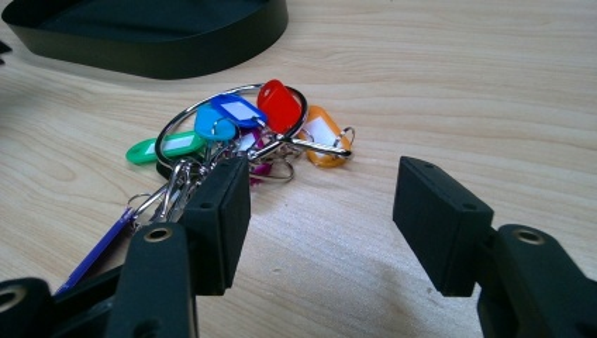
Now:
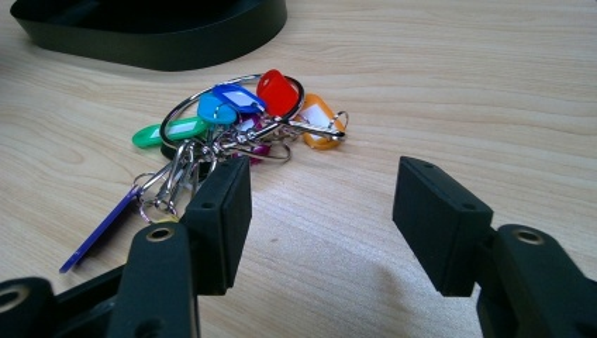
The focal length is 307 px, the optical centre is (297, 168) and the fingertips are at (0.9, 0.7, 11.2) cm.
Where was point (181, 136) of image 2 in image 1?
[178, 153]
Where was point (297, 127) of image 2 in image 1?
[301, 145]
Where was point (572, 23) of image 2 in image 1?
[589, 27]
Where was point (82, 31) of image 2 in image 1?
[76, 37]
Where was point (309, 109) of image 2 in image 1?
[312, 122]
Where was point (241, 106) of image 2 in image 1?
[241, 120]
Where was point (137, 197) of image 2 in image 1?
[130, 222]
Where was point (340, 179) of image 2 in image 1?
[346, 201]
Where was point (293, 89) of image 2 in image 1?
[295, 101]
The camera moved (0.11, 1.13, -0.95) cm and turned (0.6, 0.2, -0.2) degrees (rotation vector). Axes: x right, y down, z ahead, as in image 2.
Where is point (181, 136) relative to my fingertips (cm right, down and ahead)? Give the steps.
Match in image 1: (178, 153)
Lens distortion: small
With the camera's turn undone = (178, 153) rotated by (-0.6, -0.2, 0.2) degrees = (177, 156)
Shift in y = 156 - 136 = 20 px
Pixels from centre = 156 - 168 = -12 px
Depth = (focal length × move down - pixels from centre × move ahead) / shift = (307 × 1.13 - (-12) × (-0.95)) / 20 = (346.91 - 11.4) / 20 = 335.51 / 20 = 16.8 cm
Right of the camera = (x - centre x) × depth / focal length = (181 - 297) × 16.8 / 307 = -6.3 cm
Down from the camera = (y - centre y) × depth / focal length = (136 - 168) × 16.8 / 307 = -1.8 cm
From the fingertips = (right, down, depth) - fingertips = (-6.3, -1.8, 16.8) - (0.9, 0.7, 11.2) = (-7.2, -2.5, 5.6) cm
Between the fingers? no
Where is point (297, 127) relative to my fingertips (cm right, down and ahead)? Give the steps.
Match in image 1: (301, 145)
Lens distortion: small
With the camera's turn undone = (301, 145) rotated by (-0.6, -0.2, 0.2) degrees = (300, 148)
Shift in y = 148 - 127 = 21 px
Pixels from centre = 148 - 168 = -20 px
Depth = (focal length × move down - pixels from centre × move ahead) / shift = (307 × 1.13 - (-20) × (-0.95)) / 21 = (346.91 - 19) / 21 = 327.91 / 21 = 15.6 cm
Right of the camera = (x - centre x) × depth / focal length = (297 - 297) × 15.6 / 307 = 0.0 cm
Down from the camera = (y - centre y) × depth / focal length = (127 - 168) × 15.6 / 307 = -2.1 cm
From the fingertips = (right, down, depth) - fingertips = (0.0, -2.1, 15.6) - (0.9, 0.7, 11.2) = (-0.9, -2.8, 4.4) cm
Between the fingers? no
